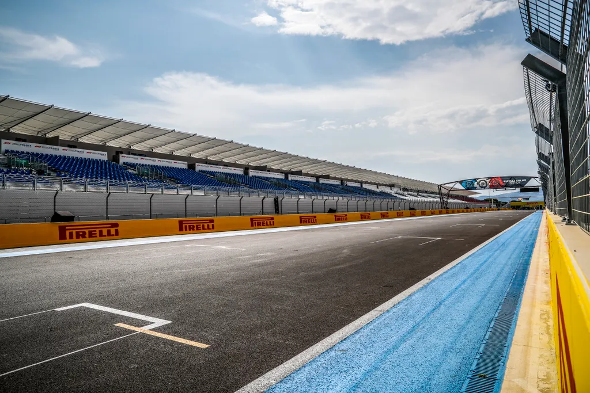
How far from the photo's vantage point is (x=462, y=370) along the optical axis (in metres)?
3.08

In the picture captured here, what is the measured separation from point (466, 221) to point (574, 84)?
27.8 metres

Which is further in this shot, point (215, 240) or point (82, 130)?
point (82, 130)

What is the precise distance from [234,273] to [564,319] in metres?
6.28

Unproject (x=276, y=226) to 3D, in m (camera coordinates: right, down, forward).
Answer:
(-1.42, 2.31, 25.88)

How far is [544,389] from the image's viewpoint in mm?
2760

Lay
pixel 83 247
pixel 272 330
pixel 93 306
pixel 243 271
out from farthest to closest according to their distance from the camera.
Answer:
pixel 83 247 > pixel 243 271 > pixel 93 306 > pixel 272 330

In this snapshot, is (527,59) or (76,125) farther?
(76,125)

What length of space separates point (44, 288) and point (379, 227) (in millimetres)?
20489

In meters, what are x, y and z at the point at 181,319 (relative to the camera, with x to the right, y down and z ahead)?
(-1.51, 1.64, 4.57)

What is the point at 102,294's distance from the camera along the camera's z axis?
5938 millimetres

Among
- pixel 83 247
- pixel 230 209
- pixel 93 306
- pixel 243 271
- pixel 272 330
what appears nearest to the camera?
pixel 272 330

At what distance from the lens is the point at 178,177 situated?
36875 mm

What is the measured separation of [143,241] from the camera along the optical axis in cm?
1573

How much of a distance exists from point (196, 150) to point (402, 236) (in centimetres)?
3253

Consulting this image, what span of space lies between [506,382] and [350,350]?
1.37m

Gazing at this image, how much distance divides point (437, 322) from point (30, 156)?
32151 millimetres

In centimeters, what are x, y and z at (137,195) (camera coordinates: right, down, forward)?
(-1113, -4, 2427)

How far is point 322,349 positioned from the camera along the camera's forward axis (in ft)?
11.6

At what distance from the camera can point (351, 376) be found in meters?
2.98

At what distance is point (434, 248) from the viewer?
39.1 feet

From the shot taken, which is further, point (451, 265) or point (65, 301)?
point (451, 265)

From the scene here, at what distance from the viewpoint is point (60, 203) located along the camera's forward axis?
67.5 feet
